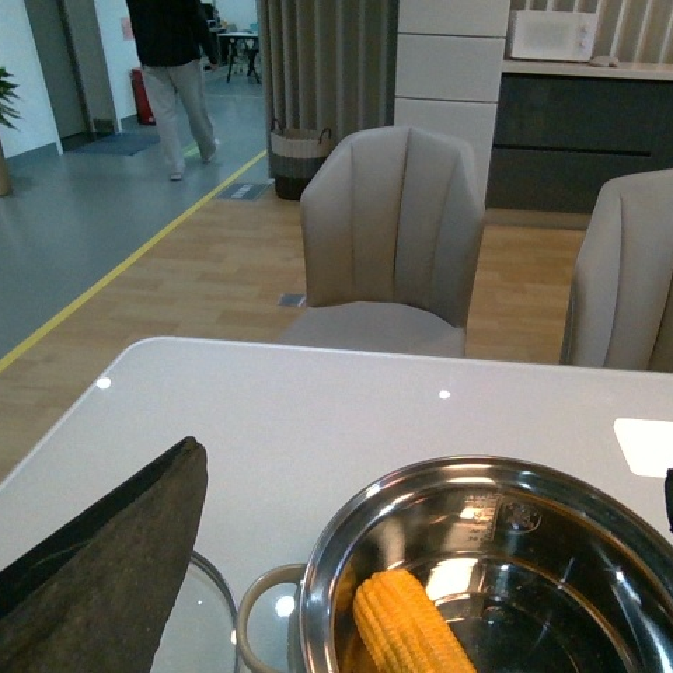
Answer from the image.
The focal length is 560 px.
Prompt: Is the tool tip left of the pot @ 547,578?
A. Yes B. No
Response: A.

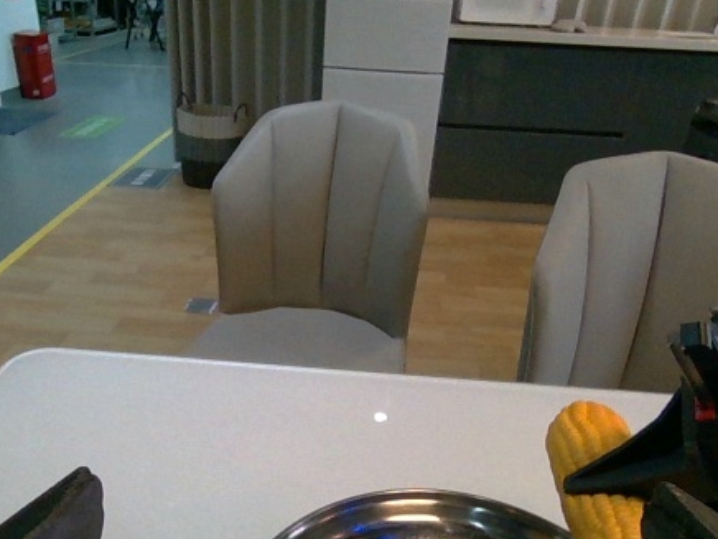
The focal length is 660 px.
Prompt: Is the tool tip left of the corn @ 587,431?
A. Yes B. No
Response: A.

